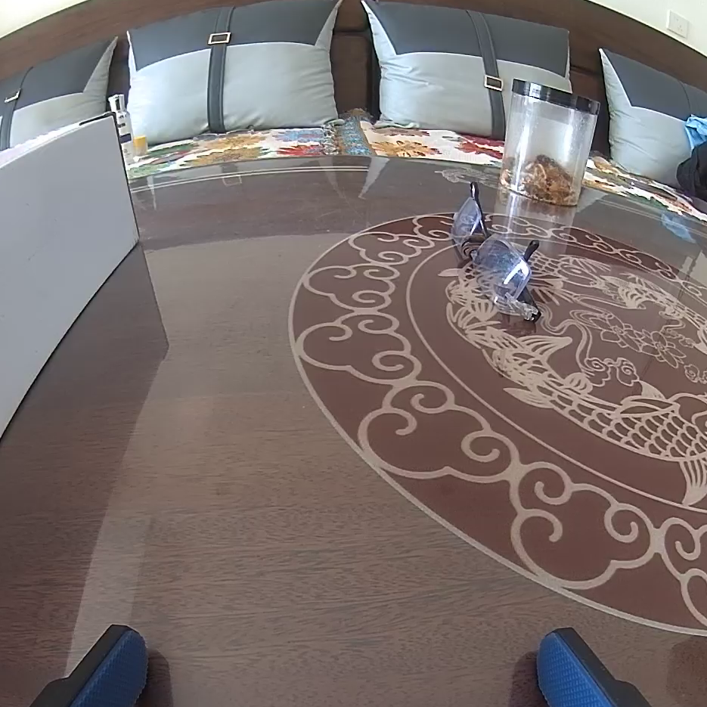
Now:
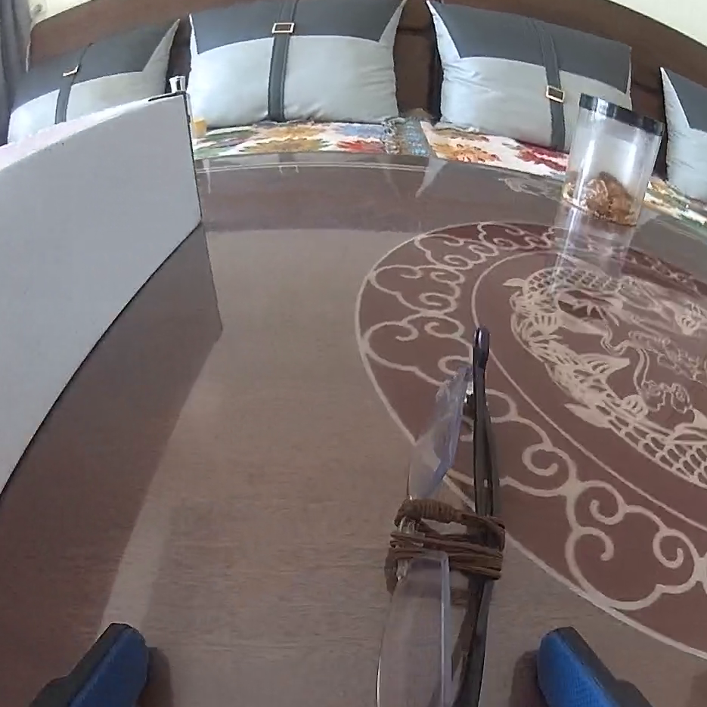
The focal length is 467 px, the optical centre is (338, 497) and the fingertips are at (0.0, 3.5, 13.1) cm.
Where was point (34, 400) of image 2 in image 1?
out of view
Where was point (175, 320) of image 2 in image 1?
[119, 340]
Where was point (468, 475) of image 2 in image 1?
[405, 468]
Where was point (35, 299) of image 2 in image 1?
out of view
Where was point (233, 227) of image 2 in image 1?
[172, 243]
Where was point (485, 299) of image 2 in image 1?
[420, 291]
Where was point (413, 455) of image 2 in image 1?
[350, 454]
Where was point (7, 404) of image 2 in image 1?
out of view
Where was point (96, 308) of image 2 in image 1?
[41, 335]
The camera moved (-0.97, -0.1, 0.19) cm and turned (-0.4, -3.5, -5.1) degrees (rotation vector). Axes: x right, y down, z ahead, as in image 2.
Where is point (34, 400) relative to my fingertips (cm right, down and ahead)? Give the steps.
In image 1: out of view, so can't triangulate
Estimated depth ≈ 15.4 cm
Right of the camera ≈ -12.1 cm
Down from the camera ≈ -3.9 cm
Offset = (right, down, depth) - fingertips = (-12.1, -3.9, 15.4) - (0.0, 3.5, 13.1) = (-12.1, -7.4, 2.3) cm
Between the fingers? no
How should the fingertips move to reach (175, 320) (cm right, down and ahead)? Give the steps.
In image 1: (119, 340)
Lens distortion: too large to triangulate
Estimated depth ≈ 20.1 cm
Right of the camera ≈ -7.8 cm
Down from the camera ≈ -8.4 cm
Offset = (right, down, depth) - fingertips = (-7.8, -8.4, 20.1) - (0.0, 3.5, 13.1) = (-7.8, -11.9, 7.0) cm
Between the fingers? no
